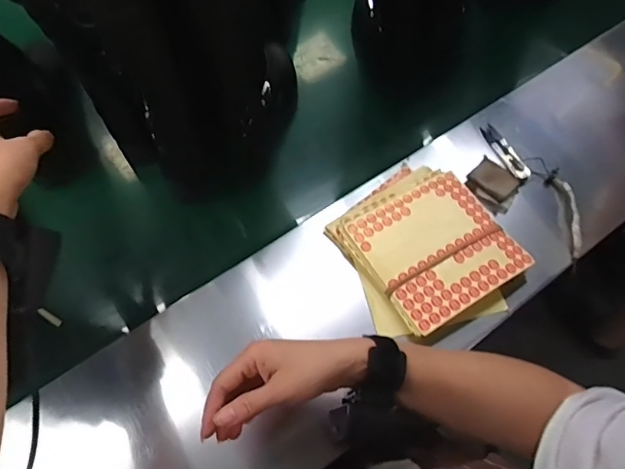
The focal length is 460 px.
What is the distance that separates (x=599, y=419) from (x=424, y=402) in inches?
5.38

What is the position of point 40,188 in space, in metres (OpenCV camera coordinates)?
(-0.409, -0.069, 0.695)

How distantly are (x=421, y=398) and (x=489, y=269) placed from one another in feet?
0.641

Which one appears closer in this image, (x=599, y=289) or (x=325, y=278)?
(x=325, y=278)

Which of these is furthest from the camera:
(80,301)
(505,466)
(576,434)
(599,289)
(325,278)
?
(599,289)

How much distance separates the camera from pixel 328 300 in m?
0.943

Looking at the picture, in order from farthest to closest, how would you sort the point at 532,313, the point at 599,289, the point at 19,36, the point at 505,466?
the point at 532,313 > the point at 599,289 > the point at 19,36 > the point at 505,466

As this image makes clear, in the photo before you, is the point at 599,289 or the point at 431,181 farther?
the point at 599,289

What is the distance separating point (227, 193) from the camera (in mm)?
645

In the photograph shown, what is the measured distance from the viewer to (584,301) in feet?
4.079

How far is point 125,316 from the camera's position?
79.6 centimetres

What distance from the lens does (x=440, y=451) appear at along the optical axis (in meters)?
0.553

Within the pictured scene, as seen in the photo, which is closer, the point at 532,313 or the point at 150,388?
the point at 150,388

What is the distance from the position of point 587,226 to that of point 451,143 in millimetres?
567

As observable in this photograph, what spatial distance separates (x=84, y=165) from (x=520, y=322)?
4.175 ft

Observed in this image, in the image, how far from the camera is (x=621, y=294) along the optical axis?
1153mm

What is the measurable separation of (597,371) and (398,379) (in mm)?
1236

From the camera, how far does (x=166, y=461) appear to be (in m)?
0.638

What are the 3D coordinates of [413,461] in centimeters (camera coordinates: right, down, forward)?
(11.6, 26.2, 53.3)

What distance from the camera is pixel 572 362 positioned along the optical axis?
1.378 meters

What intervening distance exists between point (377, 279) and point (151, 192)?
333 millimetres

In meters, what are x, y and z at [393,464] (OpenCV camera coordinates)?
(0.092, 0.261, 0.524)

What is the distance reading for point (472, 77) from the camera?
803 millimetres
